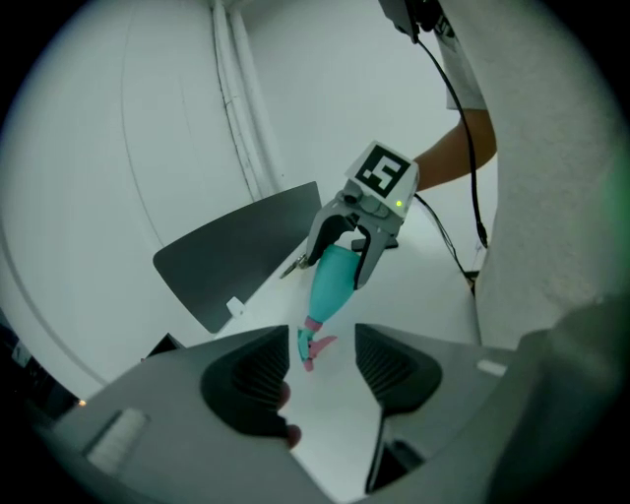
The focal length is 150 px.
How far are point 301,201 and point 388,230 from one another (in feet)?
1.756

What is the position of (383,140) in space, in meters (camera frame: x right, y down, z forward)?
(0.330, -0.553, 0.605)

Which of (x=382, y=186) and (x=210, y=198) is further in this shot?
(x=210, y=198)

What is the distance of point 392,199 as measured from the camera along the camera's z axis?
6.05 inches

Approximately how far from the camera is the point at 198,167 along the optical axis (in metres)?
0.455

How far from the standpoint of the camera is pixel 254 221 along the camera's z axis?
421 millimetres

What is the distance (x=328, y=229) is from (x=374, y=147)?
137 millimetres

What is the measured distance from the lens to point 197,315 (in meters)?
0.262

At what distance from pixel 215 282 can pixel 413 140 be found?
3.219ft

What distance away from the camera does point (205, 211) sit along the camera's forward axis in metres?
0.503

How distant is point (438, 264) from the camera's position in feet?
1.160

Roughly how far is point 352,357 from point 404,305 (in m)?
0.157

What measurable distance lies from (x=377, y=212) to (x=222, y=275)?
0.362 m

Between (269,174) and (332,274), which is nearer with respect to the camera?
(332,274)

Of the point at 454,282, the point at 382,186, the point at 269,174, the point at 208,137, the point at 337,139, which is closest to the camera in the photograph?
the point at 382,186

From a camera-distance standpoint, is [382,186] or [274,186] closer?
[382,186]

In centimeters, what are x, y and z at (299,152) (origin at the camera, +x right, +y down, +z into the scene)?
(-9.9, -56.1, 74.9)

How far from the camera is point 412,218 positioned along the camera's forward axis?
2.078 feet

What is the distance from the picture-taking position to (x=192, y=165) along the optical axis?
1.414ft

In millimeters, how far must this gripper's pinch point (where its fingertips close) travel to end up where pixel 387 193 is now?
147

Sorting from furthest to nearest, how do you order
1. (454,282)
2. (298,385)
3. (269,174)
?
(269,174), (454,282), (298,385)

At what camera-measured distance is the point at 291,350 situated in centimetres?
26.1

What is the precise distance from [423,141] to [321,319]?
88.8cm

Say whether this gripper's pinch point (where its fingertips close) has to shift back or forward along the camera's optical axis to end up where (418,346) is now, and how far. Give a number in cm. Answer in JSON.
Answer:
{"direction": "back", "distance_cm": 6.1}

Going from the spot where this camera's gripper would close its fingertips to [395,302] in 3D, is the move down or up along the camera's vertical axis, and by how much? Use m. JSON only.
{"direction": "down", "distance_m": 0.064}

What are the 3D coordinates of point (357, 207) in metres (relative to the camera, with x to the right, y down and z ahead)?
(0.057, -0.061, 0.200)

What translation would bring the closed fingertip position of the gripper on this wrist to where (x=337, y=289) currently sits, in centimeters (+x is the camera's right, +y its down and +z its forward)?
(2.1, 0.4, 10.2)
